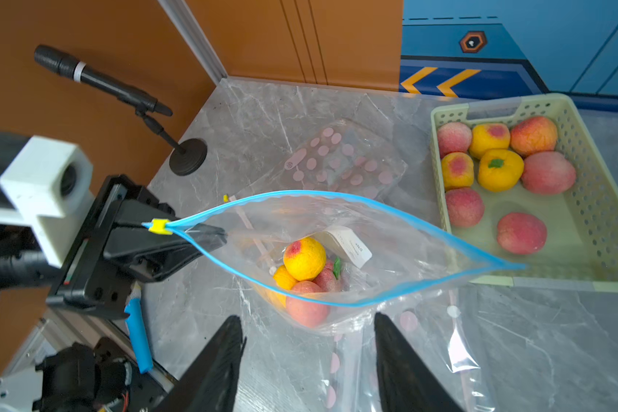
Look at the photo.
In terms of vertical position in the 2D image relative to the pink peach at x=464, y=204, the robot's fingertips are further down.
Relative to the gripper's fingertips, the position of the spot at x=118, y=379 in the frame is lower.
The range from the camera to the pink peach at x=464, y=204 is 39.2 cm.
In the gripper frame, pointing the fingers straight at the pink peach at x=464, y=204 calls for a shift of 24.9 cm right and 10.9 cm down.
